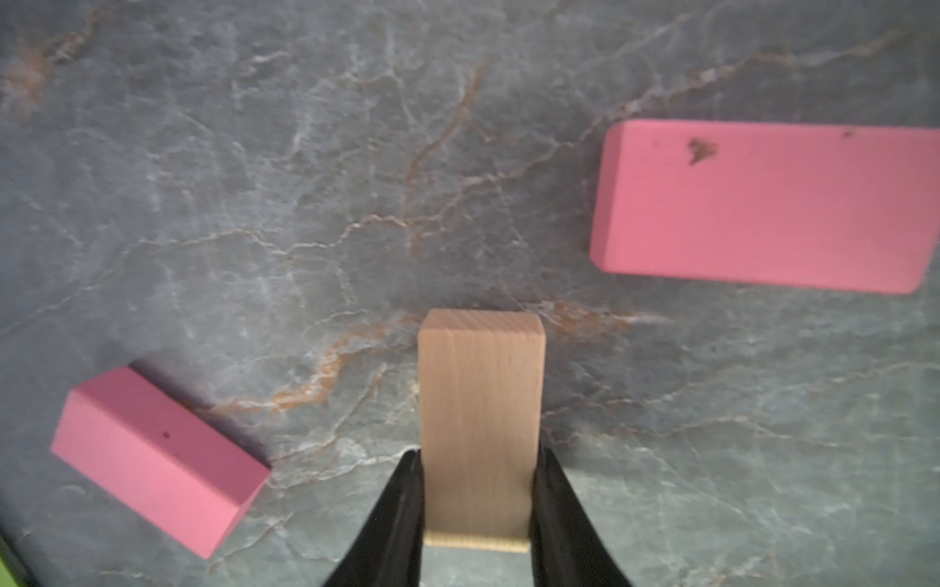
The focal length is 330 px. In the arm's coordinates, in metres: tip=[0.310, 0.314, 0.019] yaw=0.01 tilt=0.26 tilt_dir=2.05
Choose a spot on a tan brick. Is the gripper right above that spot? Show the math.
Tan brick: at (481, 397)
Going straight down, the gripper lands at: (472, 475)
Error right in the picture ≈ 0.003 m
Error up in the picture ≈ 0.029 m
Picture right, in the arm's axes = (cos(yaw), sin(yaw)) = (cos(0.01), sin(0.01)) = (1.000, 0.010)
Picture up, in the arm's axes = (-sin(yaw), cos(yaw)) = (-0.010, 1.000)
Move = error right × picture right + error up × picture up = 0.003 × (1.000, 0.010) + 0.029 × (-0.010, 1.000) = (0.003, 0.029) m
Goal = tip + move = (0.310, 0.314) + (0.003, 0.029) = (0.313, 0.343) m
Distance to move = √(0.003² + 0.029²) = 0.029 m
Lined up (within 0.02 m)? 0.029 ≥ 0.02, so no
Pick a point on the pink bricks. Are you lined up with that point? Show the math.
Pink bricks: at (762, 204)
Going straight down, the gripper lands at: (472, 475)
Error right in the picture ≈ 0.058 m
Error up in the picture ≈ 0.071 m
Picture right, in the arm's axes = (cos(yaw), sin(yaw)) = (cos(0.01), sin(0.01)) = (1.000, 0.010)
Picture up, in the arm's axes = (-sin(yaw), cos(yaw)) = (-0.010, 1.000)
Move = error right × picture right + error up × picture up = 0.058 × (1.000, 0.010) + 0.071 × (-0.010, 1.000) = (0.057, 0.072) m
Goal = tip + move = (0.310, 0.314) + (0.057, 0.072) = (0.367, 0.386) m
Distance to move = √(0.057² + 0.072²) = 0.092 m
Lined up (within 0.02 m)? 0.092 ≥ 0.02, so no
